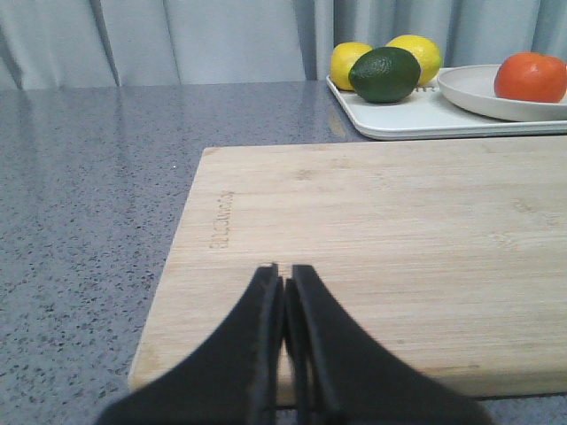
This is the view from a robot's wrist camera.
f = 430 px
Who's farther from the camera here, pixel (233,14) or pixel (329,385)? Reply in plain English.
Comparing pixel (233,14) with pixel (329,385), the object at greater depth is pixel (233,14).
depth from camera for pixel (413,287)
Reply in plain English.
The z-distance from the camera to pixel (413,287) is 206mm.
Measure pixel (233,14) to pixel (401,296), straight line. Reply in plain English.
The real-world distance between pixel (233,14) and pixel (401,296) is approximately 537mm.
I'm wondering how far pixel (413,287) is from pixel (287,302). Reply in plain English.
Measured point to point, pixel (287,302) and pixel (413,287) are 109mm apart.
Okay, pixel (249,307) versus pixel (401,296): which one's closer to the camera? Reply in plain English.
Of pixel (249,307) and pixel (401,296), the one in front from the camera's view is pixel (249,307).
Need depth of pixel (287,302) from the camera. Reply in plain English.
From where the picture was taken, pixel (287,302) is about 117mm away.
